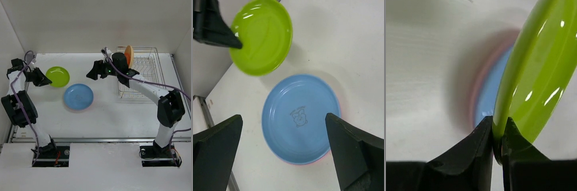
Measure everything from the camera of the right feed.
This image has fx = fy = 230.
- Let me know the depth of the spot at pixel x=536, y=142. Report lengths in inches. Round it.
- It's about 19 in away.
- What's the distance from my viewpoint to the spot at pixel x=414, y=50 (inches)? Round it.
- The spot at pixel x=414, y=50 sits about 9 in away.
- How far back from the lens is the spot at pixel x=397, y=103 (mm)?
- It's about 250 mm away.
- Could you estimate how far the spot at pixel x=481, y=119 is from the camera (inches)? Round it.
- The spot at pixel x=481, y=119 sits about 12 in away.
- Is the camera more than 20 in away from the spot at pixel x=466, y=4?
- no
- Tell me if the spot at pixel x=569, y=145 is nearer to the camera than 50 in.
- yes
